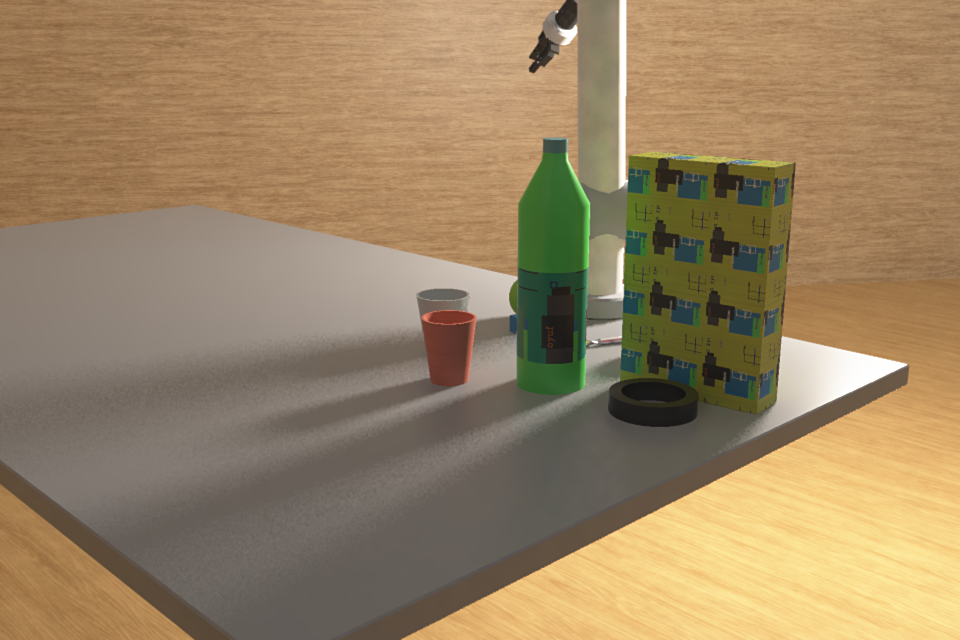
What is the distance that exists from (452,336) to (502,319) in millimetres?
346

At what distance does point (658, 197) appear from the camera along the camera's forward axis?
1245mm

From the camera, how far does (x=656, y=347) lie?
1.290m

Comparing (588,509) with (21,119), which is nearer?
(588,509)

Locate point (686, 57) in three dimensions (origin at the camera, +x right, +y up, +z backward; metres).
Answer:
(0.936, 1.190, -4.710)

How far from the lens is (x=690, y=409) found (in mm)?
1196

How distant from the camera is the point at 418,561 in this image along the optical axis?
0.882 metres

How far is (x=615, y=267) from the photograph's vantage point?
163.8 cm

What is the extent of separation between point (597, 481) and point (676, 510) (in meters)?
1.718

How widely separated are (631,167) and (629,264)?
0.393ft

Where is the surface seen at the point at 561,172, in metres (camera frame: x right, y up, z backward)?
(0.097, 0.176, -1.242)

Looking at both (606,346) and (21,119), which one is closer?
(606,346)

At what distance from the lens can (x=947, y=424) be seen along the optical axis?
327.7 centimetres

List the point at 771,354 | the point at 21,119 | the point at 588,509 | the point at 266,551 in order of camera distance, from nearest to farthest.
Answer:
the point at 266,551 → the point at 588,509 → the point at 771,354 → the point at 21,119

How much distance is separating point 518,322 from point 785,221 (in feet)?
1.120

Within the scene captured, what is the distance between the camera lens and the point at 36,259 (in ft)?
6.789

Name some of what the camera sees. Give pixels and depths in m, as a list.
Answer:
- bottle (552, 277): 1.252 m
- cup (449, 345): 1.301 m

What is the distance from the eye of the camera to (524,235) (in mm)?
1259
